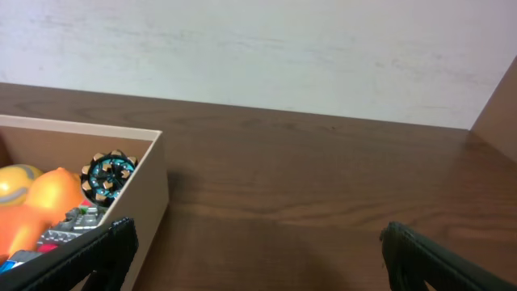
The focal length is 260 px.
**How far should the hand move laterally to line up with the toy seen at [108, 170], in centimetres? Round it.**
Left 13 centimetres

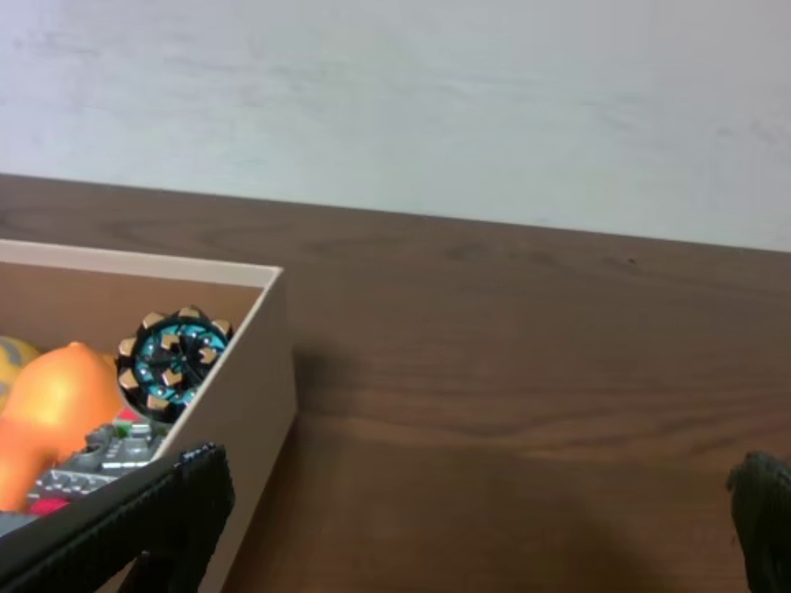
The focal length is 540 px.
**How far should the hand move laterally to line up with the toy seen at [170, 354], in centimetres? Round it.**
Left 13 centimetres

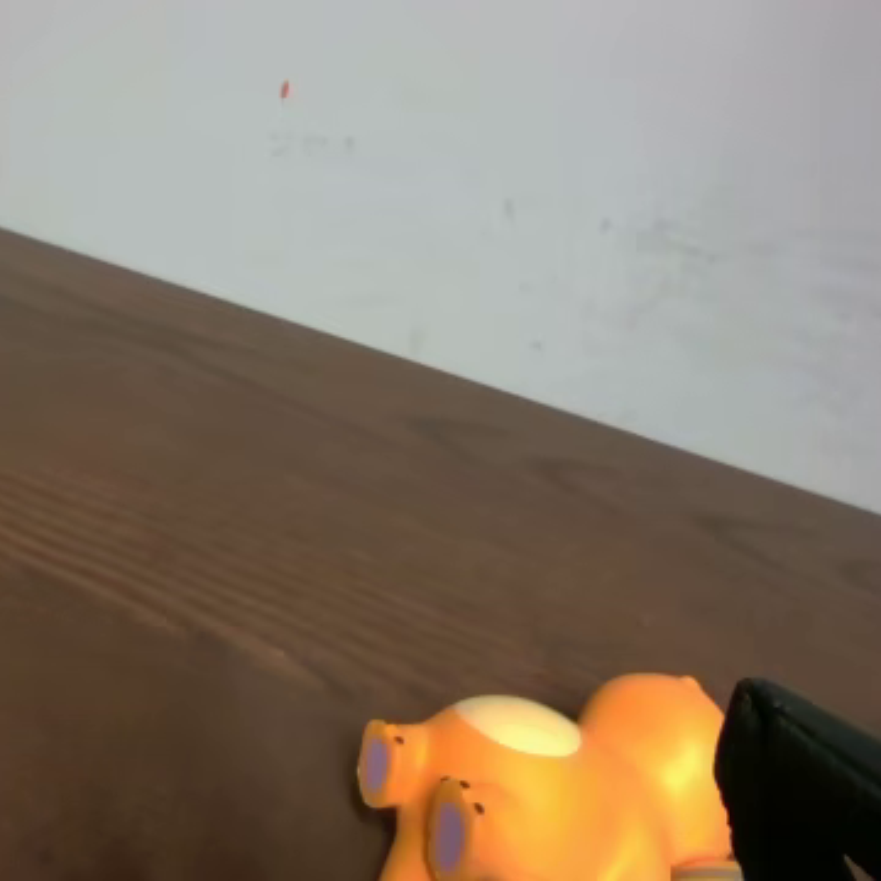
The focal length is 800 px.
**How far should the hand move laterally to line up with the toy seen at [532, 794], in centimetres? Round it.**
Right 6 centimetres

